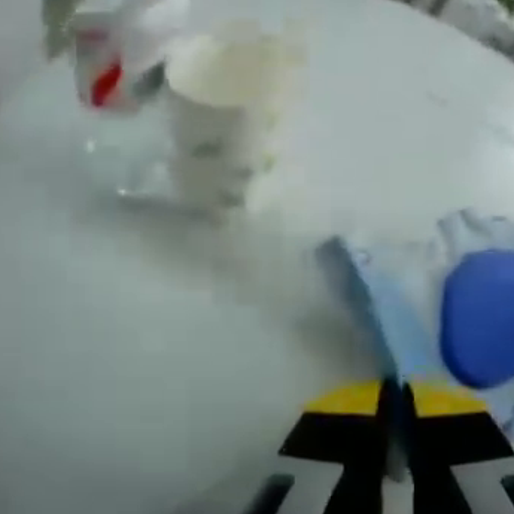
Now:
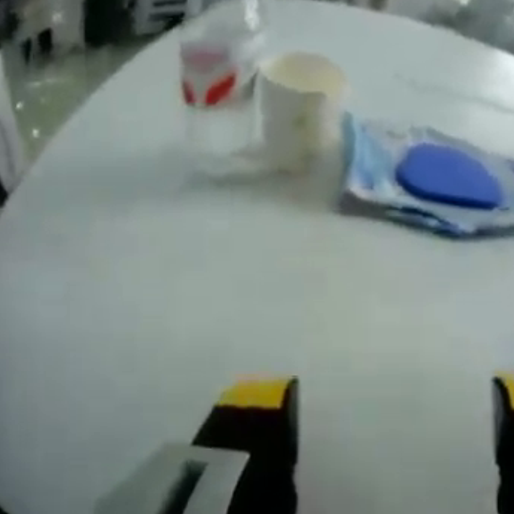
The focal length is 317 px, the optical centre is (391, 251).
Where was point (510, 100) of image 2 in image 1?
out of view
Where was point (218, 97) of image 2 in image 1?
[105, 94]
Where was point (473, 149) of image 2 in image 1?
[492, 217]
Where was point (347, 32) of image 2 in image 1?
[382, 28]
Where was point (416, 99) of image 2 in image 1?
[437, 125]
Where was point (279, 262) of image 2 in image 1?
[152, 360]
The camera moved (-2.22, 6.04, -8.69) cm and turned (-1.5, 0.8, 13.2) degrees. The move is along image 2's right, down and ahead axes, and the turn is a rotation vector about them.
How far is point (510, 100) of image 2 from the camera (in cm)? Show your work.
Match in image 1: out of view, so can't triangulate
Depth ≈ 53.6 cm
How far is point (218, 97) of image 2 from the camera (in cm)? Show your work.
Match in image 1: (105, 94)
Lens distortion: too large to triangulate
Depth ≈ 16.0 cm
